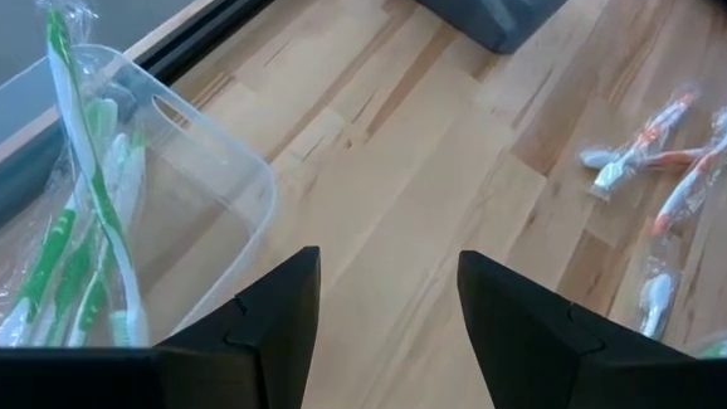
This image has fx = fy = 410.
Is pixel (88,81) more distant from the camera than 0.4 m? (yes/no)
No
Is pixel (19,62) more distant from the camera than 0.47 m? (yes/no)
No
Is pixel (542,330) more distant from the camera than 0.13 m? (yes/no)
No
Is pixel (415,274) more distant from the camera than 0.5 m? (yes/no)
No
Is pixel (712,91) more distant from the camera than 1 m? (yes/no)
No
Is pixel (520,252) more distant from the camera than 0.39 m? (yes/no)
No
